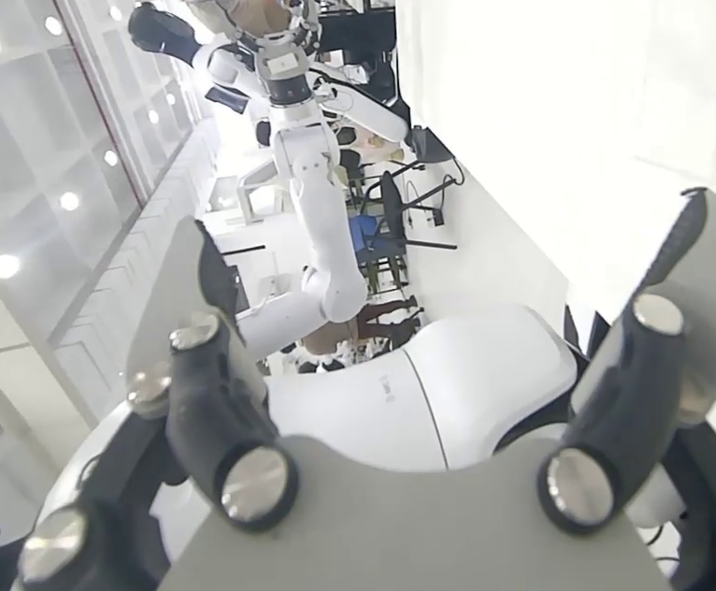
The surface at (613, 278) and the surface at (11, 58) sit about 5627 millimeters from each other.
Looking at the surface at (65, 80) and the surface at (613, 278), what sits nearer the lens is the surface at (613, 278).
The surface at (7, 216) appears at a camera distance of 4227 millimeters.
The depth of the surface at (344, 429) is 539 millimeters.
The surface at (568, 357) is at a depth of 531 millimeters.
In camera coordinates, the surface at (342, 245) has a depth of 772 millimeters.
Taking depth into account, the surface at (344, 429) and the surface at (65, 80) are 5832 millimeters apart.
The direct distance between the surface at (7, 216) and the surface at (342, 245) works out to 4630 millimeters.
